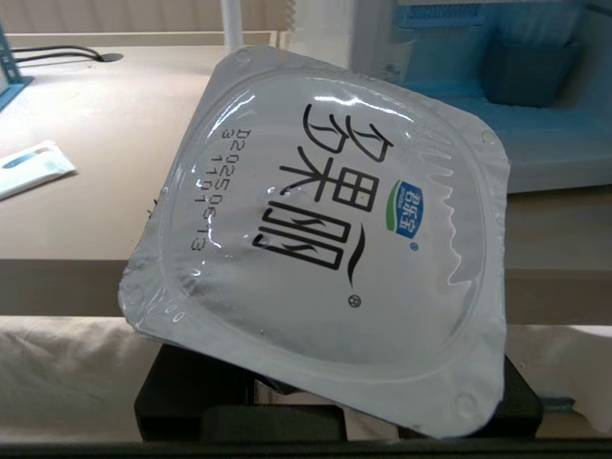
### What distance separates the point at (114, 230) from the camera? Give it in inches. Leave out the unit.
17

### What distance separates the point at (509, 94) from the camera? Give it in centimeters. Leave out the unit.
55

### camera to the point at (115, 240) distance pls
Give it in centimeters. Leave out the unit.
41

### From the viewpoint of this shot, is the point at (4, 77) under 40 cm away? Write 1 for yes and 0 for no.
0

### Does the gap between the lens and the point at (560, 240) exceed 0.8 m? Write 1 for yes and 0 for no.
0

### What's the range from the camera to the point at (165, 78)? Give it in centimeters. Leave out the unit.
76

